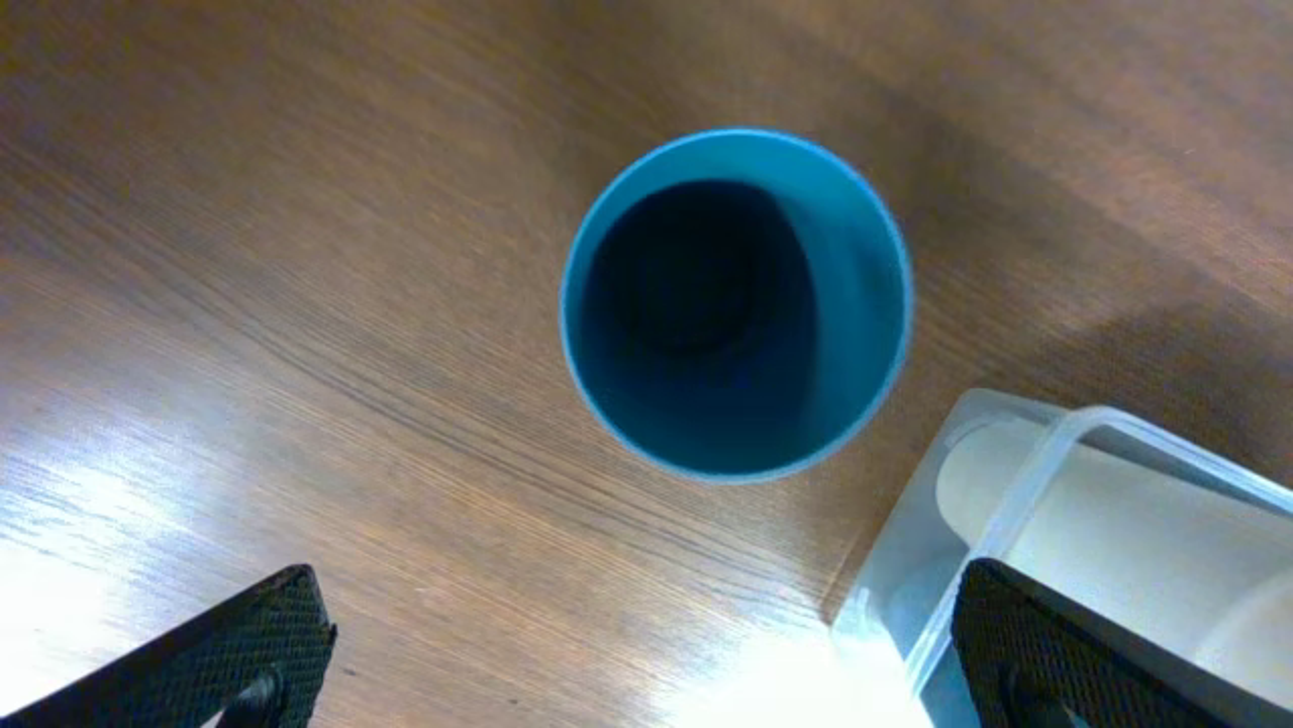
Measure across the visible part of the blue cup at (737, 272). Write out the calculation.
Actual size: about 9.0 cm
Edge pixels: (737, 130), (737, 480)
Size in pixels = 480 - 130 = 350 px
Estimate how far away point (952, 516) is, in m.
0.291
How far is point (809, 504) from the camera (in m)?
0.356
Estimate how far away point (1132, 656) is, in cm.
6.5
